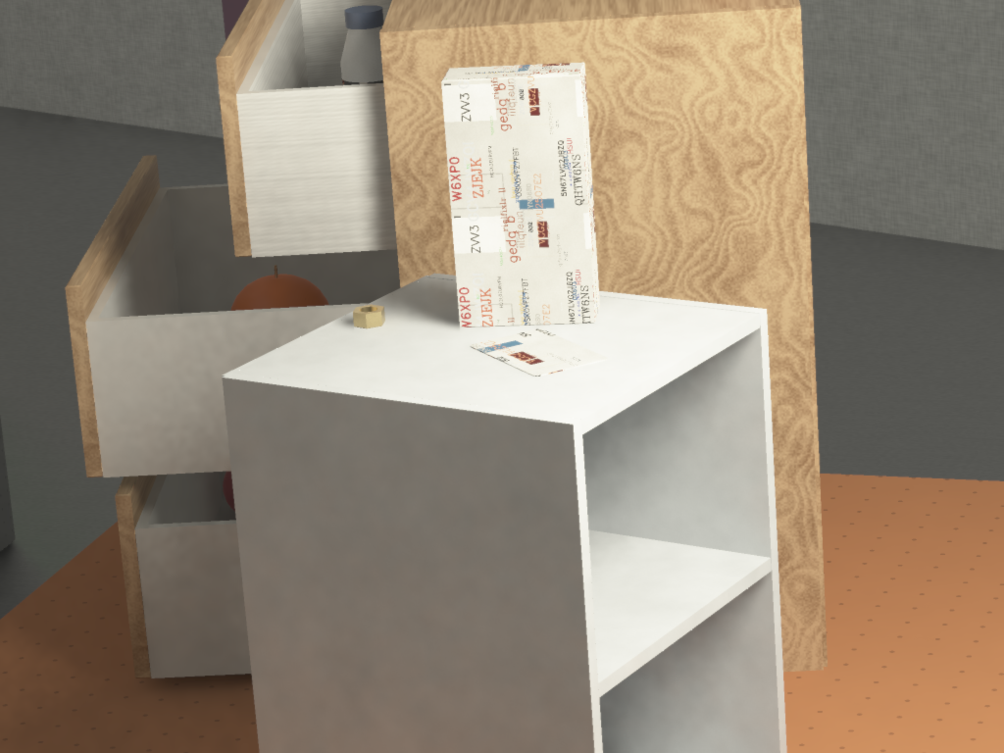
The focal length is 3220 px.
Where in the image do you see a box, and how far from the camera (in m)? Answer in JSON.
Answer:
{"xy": [522, 194], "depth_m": 2.081}

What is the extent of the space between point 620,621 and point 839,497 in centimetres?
74.0

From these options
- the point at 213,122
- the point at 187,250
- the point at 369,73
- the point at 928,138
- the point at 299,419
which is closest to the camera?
the point at 299,419

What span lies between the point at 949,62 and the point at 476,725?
406.1 centimetres

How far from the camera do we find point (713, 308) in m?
2.12

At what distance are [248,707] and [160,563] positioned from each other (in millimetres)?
128

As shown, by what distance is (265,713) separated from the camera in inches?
83.13

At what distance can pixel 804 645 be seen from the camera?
2412 millimetres

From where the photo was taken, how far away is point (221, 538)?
7.953 ft

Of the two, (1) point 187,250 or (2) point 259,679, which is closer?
(2) point 259,679

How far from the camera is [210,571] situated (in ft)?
7.98

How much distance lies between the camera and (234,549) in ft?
7.96

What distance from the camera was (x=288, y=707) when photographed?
2099 millimetres

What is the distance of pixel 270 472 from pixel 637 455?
0.28 m

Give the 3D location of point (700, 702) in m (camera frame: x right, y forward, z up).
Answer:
(0.137, 2.217, -0.225)

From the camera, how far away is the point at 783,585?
7.867ft

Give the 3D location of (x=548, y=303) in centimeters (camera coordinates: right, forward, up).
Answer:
(3.0, 210.2, 4.8)

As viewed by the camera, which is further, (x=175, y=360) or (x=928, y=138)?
(x=928, y=138)
